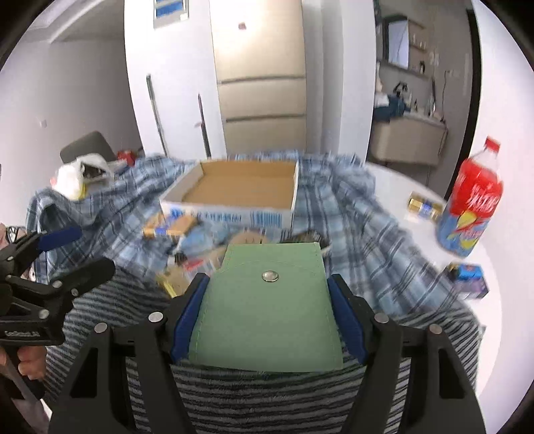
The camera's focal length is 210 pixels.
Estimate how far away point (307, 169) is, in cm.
47.5
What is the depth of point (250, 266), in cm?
12.8
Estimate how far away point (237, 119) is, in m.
1.117
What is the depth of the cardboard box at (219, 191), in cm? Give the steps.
True size ≈ 25.5 cm
Opposite edges: (168, 189), (296, 195)
Size in the image = √((296 - 168)² + (195 - 189)²) = 128 px
Distance = focal length · true size / size in the image = 210 · 25.5 / 128 = 41.8 cm
